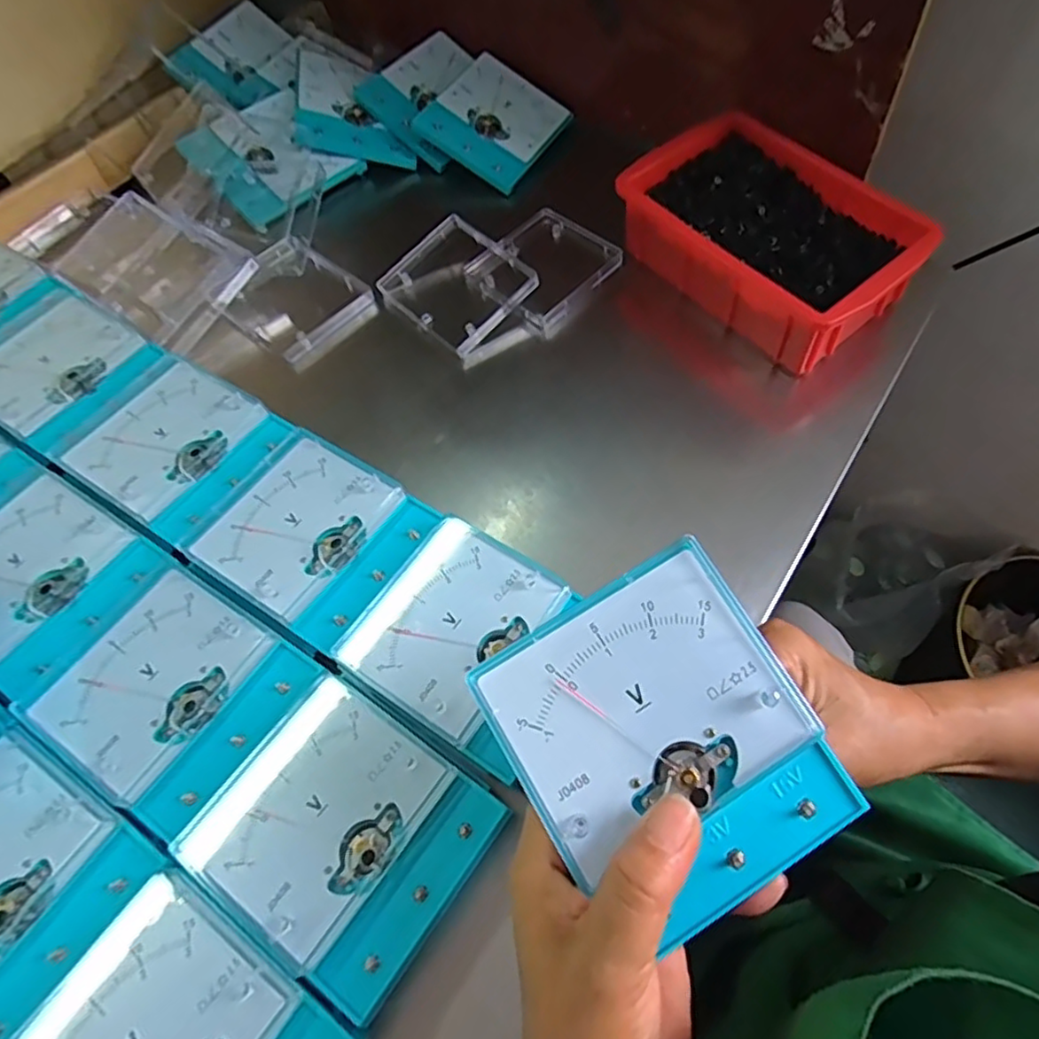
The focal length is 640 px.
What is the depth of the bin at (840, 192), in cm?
47.7
